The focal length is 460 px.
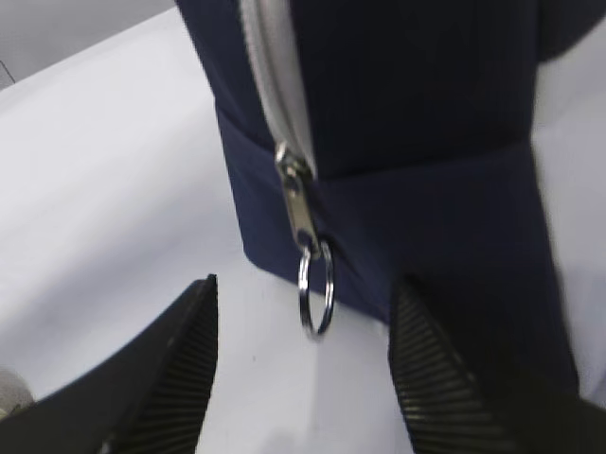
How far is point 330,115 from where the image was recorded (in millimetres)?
97

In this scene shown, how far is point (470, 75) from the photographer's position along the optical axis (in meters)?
0.084

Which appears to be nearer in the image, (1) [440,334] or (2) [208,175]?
(1) [440,334]

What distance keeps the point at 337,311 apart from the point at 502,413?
0.137 meters

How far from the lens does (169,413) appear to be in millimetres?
81

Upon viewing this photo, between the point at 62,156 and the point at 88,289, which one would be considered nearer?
the point at 88,289

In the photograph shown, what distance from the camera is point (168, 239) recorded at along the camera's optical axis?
0.893 feet

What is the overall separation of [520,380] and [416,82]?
0.054 m

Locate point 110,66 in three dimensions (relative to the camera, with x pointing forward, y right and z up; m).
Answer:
(0.563, -0.234, 0.172)

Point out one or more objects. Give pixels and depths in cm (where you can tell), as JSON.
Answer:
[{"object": "slider", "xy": [299, 204], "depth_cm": 12.8}, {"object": "metal ring", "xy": [317, 284]}]

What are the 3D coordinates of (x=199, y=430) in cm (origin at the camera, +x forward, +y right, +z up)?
(10.3, -2.3, -4.9)

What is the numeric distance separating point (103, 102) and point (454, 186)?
1.495 feet

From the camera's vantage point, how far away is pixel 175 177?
1.064ft

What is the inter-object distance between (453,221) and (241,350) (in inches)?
4.91

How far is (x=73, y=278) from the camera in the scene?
26.9cm

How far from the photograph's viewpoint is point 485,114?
0.089 meters

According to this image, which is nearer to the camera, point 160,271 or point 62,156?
point 160,271

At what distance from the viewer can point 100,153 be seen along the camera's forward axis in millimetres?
385
